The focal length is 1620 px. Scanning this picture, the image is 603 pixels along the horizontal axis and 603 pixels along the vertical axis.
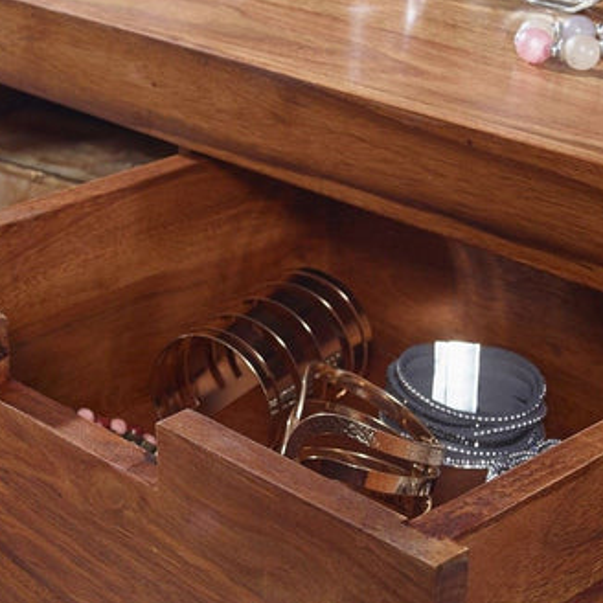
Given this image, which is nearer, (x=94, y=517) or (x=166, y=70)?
(x=94, y=517)

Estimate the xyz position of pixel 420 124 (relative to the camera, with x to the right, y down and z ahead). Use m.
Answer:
(0.06, -0.09, 0.81)

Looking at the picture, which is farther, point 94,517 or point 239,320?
point 239,320

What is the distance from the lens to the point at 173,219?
0.96m

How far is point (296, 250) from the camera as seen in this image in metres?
1.09

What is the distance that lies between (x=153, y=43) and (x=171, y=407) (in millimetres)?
223

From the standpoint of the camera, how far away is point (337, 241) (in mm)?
1114

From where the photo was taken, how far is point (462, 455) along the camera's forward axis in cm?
90

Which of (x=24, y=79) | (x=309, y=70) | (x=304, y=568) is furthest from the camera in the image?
(x=24, y=79)

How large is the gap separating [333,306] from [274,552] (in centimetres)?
42

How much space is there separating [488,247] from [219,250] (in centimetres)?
25

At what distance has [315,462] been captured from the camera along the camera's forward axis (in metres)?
0.92

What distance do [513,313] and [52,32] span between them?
340mm

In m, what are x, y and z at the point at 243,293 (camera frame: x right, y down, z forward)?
(-0.04, -0.01, 1.06)

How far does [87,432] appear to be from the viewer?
71cm

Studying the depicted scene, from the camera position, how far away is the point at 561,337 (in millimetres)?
1019

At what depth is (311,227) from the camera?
110 cm

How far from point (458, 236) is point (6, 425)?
0.81 ft

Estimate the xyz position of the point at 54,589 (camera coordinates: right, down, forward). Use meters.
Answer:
(-0.11, 0.13, 0.74)

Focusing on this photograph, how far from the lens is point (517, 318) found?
1044 mm

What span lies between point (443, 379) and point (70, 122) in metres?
0.42

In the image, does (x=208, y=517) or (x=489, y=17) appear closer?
(x=208, y=517)

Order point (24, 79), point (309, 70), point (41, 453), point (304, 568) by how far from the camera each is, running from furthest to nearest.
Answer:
1. point (24, 79)
2. point (309, 70)
3. point (41, 453)
4. point (304, 568)
